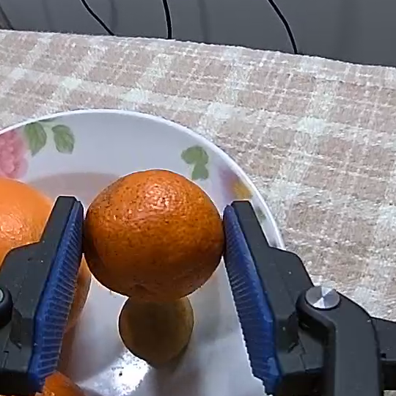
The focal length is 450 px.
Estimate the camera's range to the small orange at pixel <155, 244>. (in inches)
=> Somewhere near 4.3 inches.
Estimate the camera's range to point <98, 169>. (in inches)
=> Somewhere near 7.5 inches.
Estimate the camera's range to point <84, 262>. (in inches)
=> Somewhere near 5.9 inches.
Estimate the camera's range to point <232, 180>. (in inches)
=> Somewhere near 6.3 inches.
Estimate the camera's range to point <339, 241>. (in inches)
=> Somewhere near 6.9 inches.
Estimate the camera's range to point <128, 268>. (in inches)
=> Somewhere near 4.5 inches.
